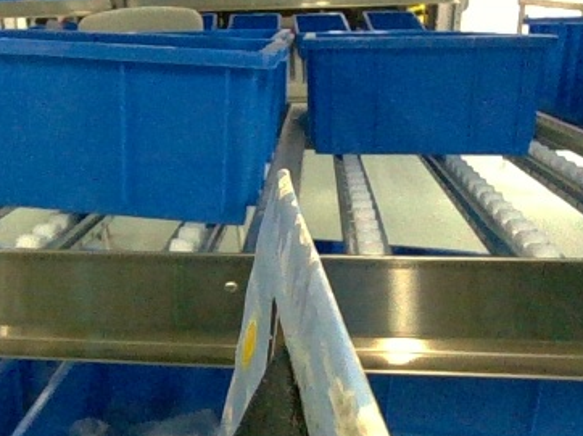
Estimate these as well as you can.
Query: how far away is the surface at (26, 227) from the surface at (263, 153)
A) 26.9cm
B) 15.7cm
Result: A
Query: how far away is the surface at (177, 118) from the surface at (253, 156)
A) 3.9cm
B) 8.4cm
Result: B
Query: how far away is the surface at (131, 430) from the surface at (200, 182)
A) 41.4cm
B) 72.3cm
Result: B
